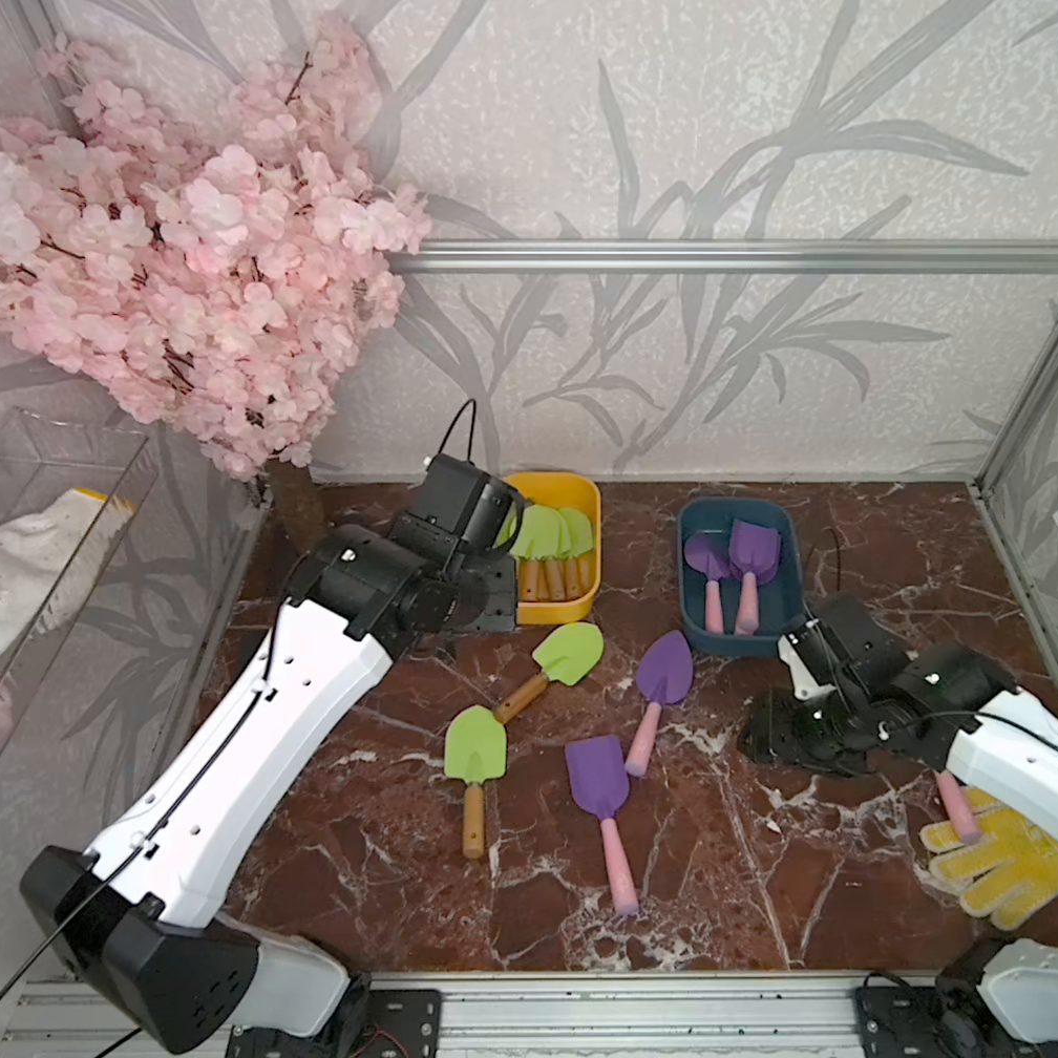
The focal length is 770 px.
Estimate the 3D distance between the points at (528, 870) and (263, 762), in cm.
49.9
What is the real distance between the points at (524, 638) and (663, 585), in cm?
21.5
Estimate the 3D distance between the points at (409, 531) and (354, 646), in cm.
11.0
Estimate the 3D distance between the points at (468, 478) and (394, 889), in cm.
53.6
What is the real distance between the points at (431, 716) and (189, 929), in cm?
56.4
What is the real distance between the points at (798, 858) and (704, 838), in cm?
10.4
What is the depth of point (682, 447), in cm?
123.5
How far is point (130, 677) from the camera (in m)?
0.960
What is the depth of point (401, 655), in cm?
50.1
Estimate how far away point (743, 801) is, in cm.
90.5
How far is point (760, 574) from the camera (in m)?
1.091
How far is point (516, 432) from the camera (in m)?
1.203
